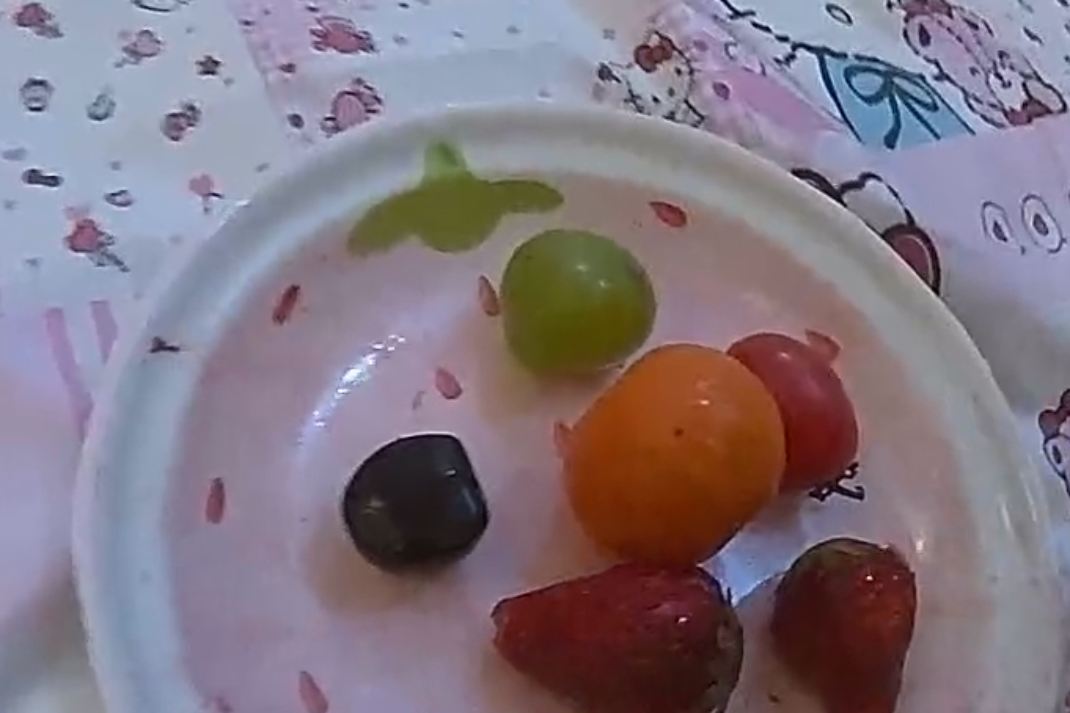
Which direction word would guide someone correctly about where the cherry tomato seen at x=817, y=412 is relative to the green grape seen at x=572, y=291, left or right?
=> Right.
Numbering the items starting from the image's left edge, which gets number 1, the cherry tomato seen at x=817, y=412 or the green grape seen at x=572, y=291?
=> The green grape.
